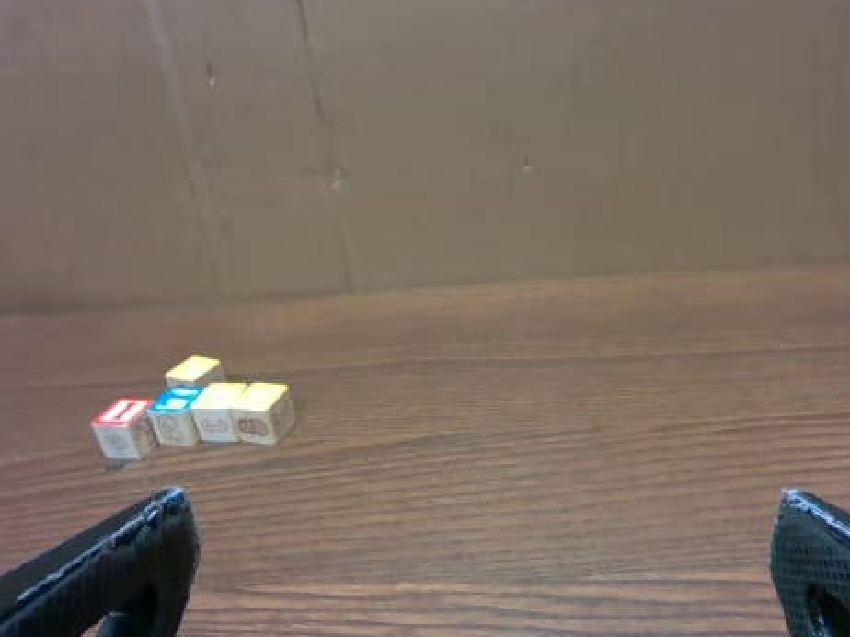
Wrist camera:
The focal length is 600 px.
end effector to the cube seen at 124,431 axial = 25.9 cm.
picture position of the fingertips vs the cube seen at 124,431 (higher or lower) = Lower.
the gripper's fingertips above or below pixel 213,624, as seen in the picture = Above.
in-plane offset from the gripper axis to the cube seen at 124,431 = Left 24.6 cm / down 17.7 cm.
